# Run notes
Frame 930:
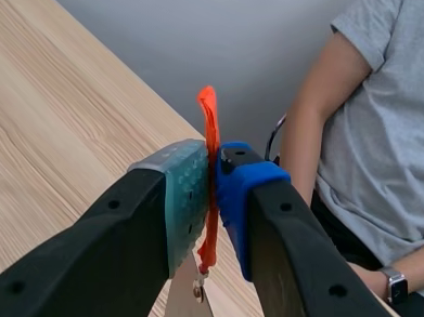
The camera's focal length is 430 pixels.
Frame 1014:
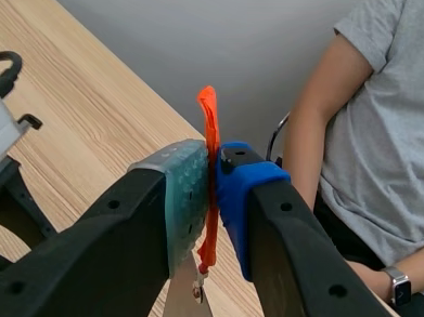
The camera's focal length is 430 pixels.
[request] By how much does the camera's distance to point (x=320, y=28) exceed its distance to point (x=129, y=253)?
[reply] 849 mm
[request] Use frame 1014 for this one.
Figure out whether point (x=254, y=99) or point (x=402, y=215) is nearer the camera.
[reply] point (x=402, y=215)
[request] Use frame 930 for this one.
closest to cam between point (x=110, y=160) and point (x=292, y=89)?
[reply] point (x=110, y=160)
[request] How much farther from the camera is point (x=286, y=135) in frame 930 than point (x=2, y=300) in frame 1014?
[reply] 746 mm
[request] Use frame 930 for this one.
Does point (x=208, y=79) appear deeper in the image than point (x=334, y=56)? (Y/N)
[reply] Y
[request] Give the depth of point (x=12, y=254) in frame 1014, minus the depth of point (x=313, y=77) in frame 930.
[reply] -359 mm
